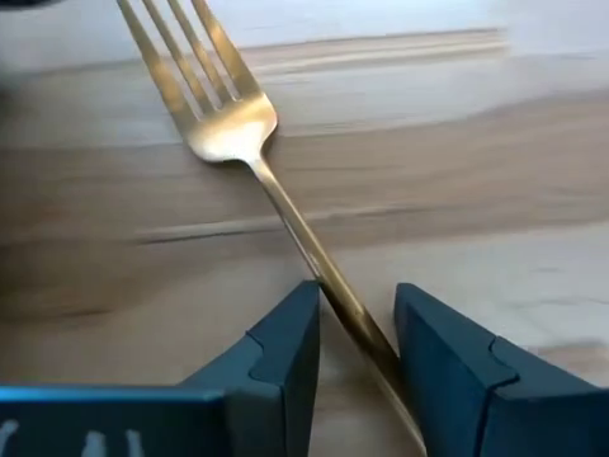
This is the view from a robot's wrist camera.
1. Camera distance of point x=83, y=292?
11.0cm
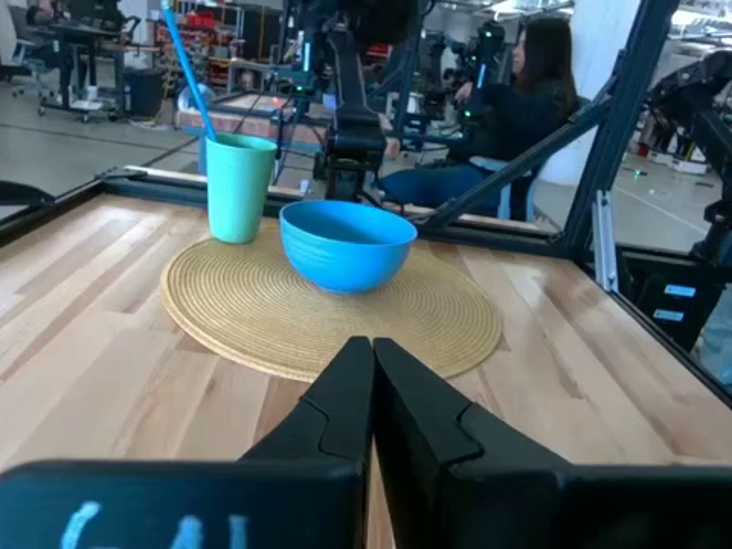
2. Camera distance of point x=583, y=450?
37.2cm
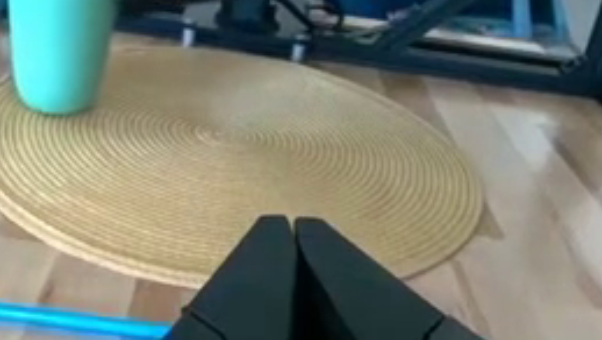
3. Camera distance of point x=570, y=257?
49.5cm
